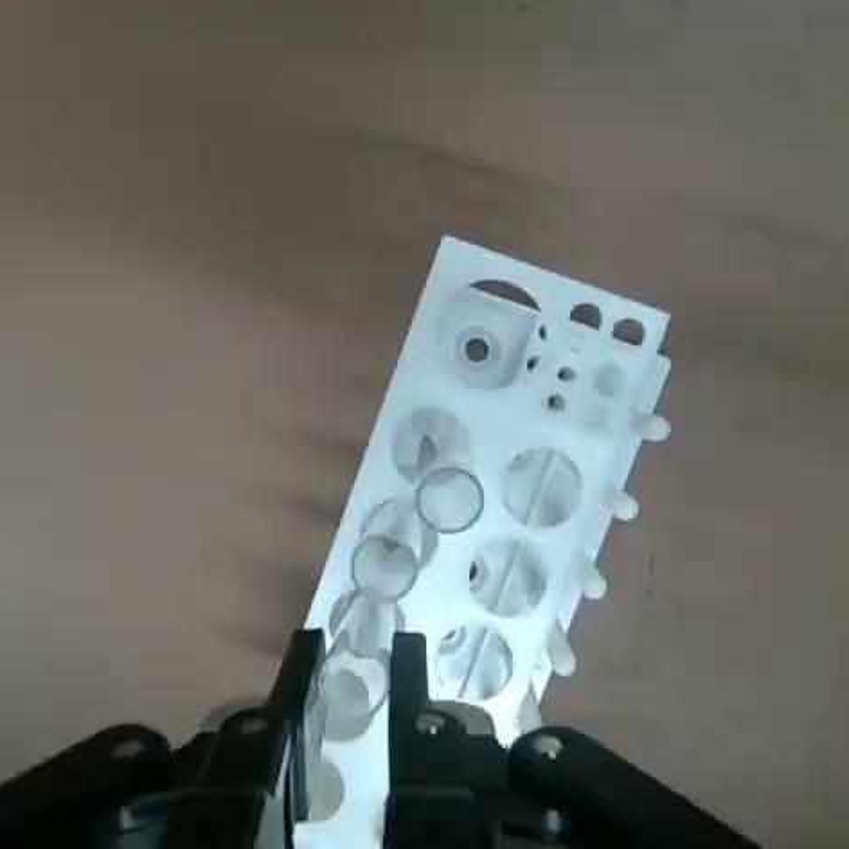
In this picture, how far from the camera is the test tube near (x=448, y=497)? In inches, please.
7.2
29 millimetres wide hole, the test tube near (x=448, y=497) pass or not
Yep
